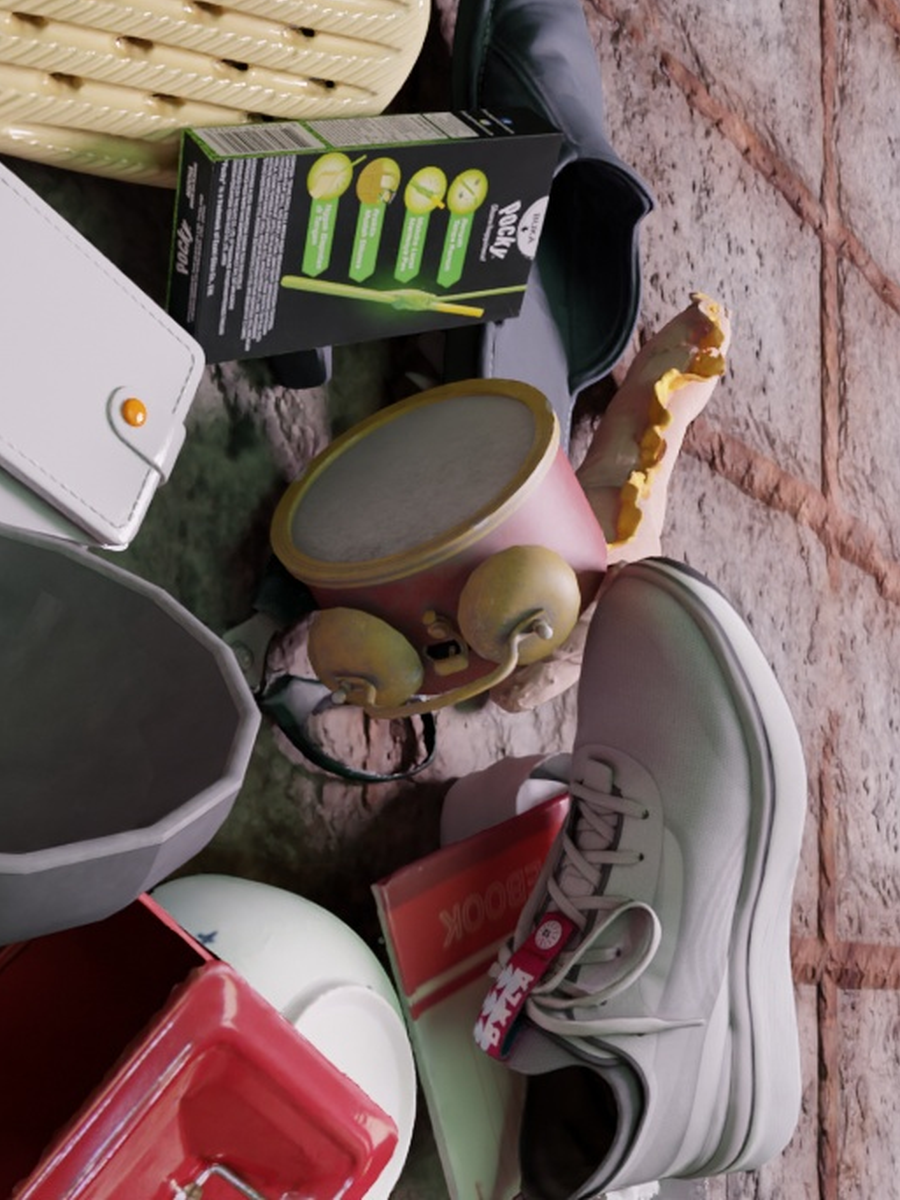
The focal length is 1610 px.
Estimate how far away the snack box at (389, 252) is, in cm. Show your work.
Edges: (171, 245), (545, 217)
Real size ≈ 14.0 cm
Size in the image = √((545 - 171)² + (245 - 217)²) = 375 px
Distance = focal length × real size / size in the image = 1610 × 14.0 / 375 = 60.1 cm
